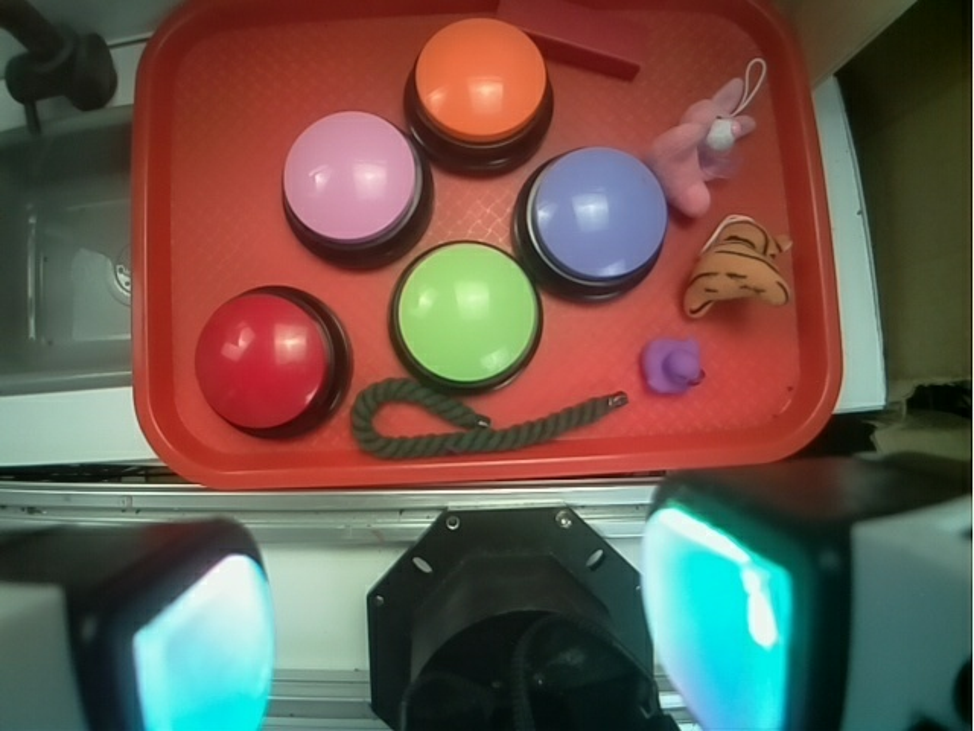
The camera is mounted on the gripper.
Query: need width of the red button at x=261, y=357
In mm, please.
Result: 72 mm.
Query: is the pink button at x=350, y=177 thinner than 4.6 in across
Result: Yes.
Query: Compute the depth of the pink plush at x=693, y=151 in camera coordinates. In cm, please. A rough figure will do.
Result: 27 cm.
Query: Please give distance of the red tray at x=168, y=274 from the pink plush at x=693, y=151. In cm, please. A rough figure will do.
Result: 31 cm.
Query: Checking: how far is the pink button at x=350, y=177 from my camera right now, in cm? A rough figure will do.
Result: 26 cm.
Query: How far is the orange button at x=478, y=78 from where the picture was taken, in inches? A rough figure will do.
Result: 10 in.
